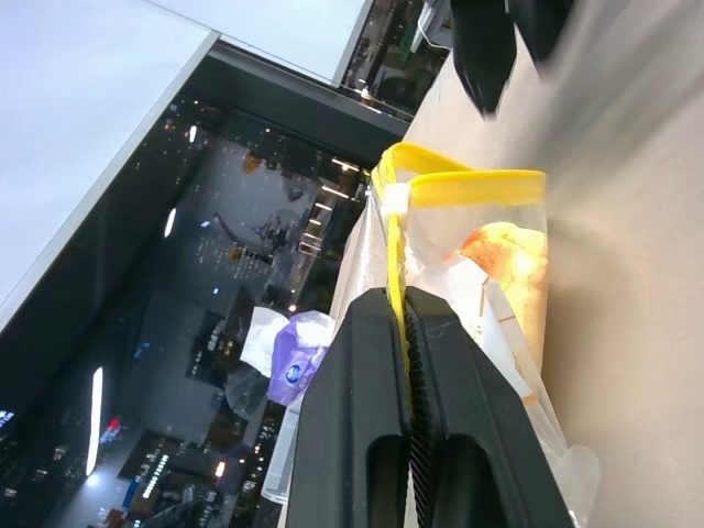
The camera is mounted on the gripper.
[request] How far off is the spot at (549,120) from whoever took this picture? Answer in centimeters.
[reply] 23.6 centimeters.
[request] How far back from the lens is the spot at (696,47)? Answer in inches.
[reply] 6.1 inches.
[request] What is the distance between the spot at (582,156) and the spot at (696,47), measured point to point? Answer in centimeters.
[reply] 5.5 centimeters.
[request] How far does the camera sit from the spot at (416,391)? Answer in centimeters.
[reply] 7.2 centimeters.
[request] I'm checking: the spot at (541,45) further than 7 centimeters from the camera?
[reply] Yes.
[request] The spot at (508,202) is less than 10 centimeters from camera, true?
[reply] No.
